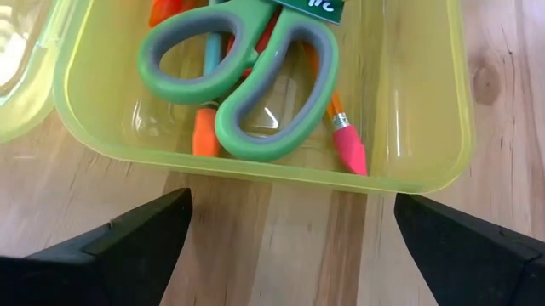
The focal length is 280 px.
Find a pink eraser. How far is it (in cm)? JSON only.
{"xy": [349, 145], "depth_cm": 12.7}
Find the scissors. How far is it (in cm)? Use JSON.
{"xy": [239, 17], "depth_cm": 12.2}
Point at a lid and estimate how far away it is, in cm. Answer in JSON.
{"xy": [32, 18], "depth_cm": 12.4}
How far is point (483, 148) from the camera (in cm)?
14.8
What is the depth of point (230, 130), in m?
0.107
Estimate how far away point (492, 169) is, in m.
0.145
